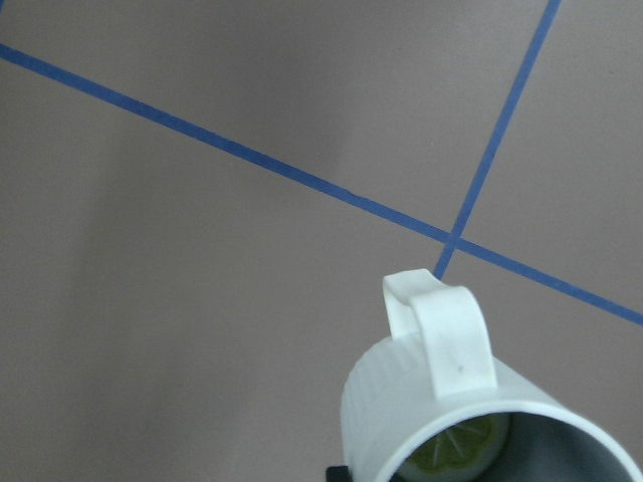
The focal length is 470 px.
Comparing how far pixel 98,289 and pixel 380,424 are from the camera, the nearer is pixel 380,424.
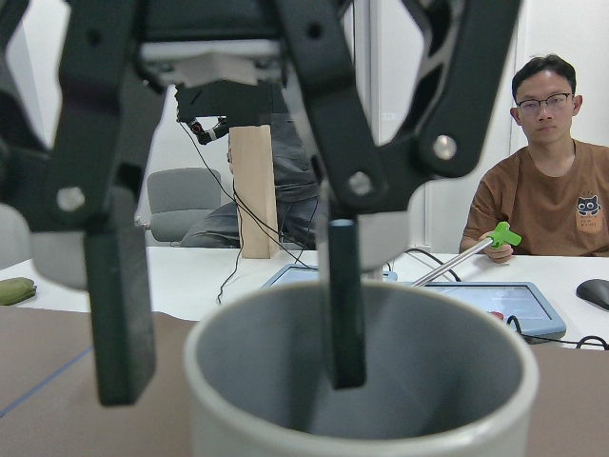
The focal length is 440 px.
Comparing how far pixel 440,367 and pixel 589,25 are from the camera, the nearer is pixel 440,367.
